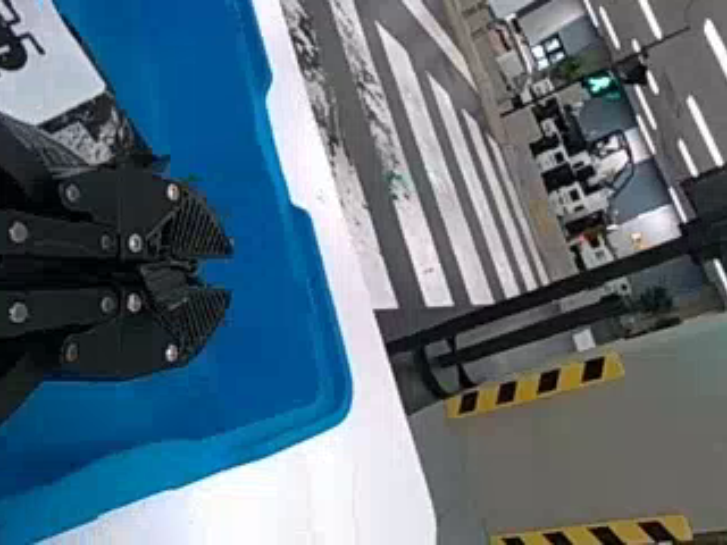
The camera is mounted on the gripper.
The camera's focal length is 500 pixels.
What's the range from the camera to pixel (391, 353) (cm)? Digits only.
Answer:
161.4
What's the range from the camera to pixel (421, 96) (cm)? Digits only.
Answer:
374.3
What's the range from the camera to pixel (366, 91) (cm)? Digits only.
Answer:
276.8
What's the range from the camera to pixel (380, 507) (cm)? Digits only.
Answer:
35.7
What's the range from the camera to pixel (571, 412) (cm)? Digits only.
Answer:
202.5
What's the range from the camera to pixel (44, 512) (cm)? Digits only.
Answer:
13.4
